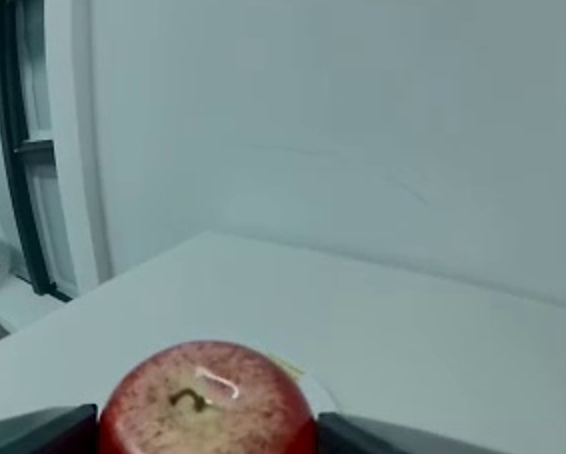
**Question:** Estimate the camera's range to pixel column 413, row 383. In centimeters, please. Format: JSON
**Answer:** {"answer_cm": 22.8}

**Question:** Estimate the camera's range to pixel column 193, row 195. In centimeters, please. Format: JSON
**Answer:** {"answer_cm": 54.3}

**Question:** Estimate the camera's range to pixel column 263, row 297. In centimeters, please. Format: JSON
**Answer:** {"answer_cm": 33.3}

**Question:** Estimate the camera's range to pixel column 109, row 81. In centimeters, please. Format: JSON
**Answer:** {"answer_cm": 54.1}

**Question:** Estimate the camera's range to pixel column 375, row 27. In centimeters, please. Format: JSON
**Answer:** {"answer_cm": 37.9}

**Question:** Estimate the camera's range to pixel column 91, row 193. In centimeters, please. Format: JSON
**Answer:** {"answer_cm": 61.3}

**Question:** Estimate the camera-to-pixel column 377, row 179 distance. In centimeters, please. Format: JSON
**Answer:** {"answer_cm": 43.2}

